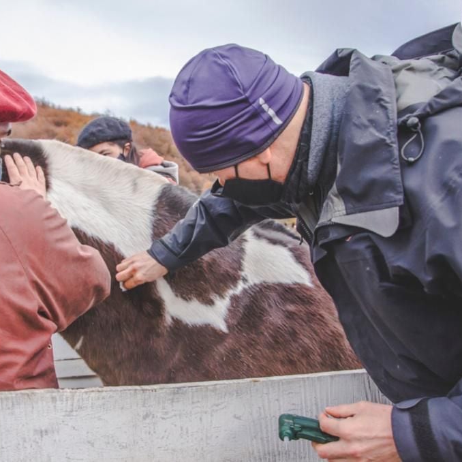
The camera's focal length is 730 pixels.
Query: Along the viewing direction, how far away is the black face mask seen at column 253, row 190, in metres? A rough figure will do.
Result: 1.18
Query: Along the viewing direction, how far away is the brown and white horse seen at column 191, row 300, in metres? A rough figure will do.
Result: 1.64
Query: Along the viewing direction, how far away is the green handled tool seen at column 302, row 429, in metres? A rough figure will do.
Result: 1.07
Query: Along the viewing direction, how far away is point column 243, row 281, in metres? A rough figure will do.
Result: 1.68
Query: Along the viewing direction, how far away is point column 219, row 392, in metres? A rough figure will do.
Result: 1.11
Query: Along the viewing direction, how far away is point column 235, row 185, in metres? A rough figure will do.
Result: 1.18
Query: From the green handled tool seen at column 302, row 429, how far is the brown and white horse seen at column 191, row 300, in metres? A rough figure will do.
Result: 0.60
